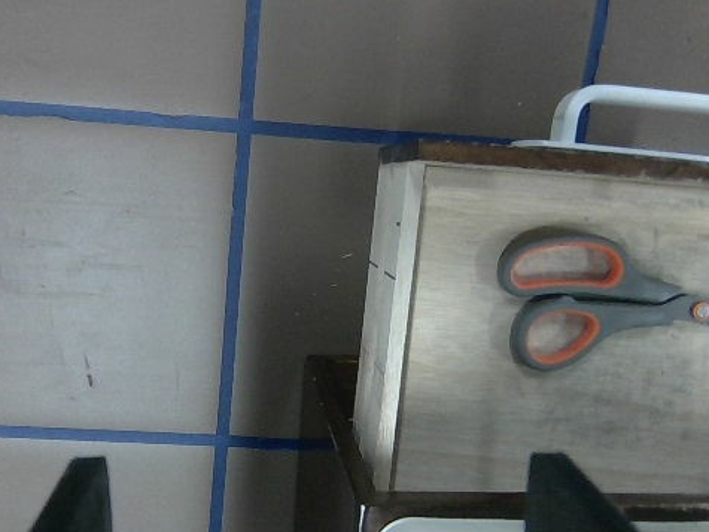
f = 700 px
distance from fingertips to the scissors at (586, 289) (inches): 11.2
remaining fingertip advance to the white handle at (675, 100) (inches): 8.4
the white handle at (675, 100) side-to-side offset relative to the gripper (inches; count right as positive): 7.3
